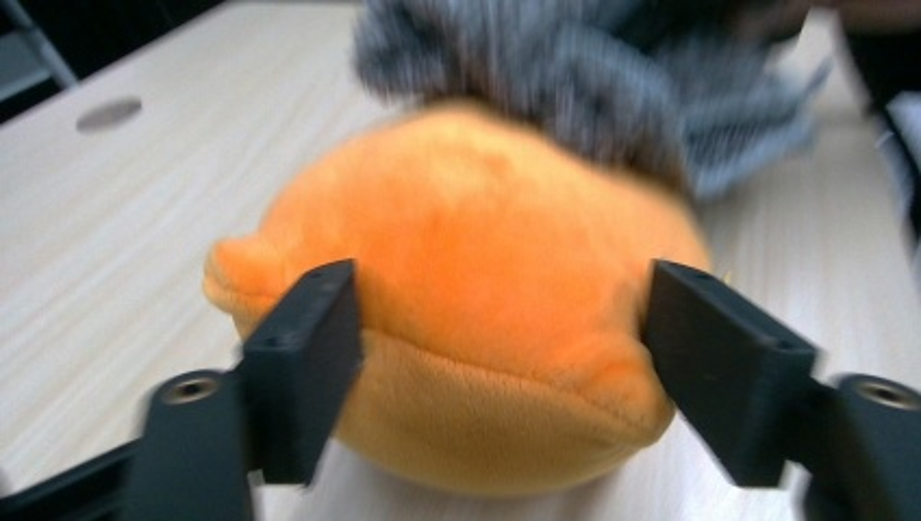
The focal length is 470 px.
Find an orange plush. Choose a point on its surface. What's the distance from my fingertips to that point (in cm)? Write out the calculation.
Where the fingertips would meet: pixel (500, 291), depth ≈ 11.4 cm
Orange plush: pixel (502, 239), depth ≈ 8.9 cm
Ahead = object depth - fingertip depth = 8.9 - 11.4 = -2.5 cm
Right of the fingertips ≈ -0.2 cm
Down from the fingertips ≈ -1.1 cm
Straight-line distance = sqrt(ahead^2 + right^2 + down^2) = sqrt((-2.5)^2 + (-0.2)^2 + (-1.1)^2) = 2.7 cm
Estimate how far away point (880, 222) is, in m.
0.212
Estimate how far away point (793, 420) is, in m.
0.067
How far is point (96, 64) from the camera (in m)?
1.691
